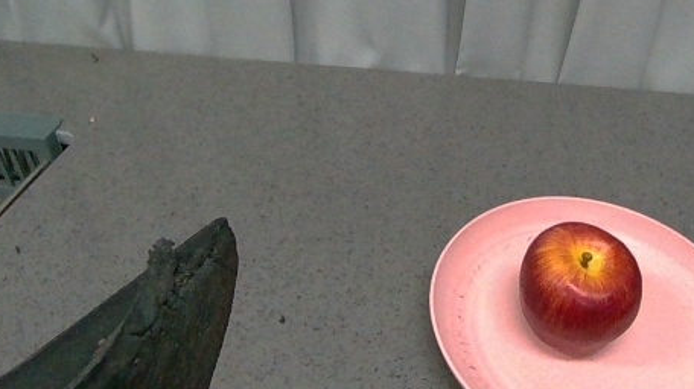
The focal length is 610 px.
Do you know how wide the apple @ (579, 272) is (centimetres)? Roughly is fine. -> about 8cm
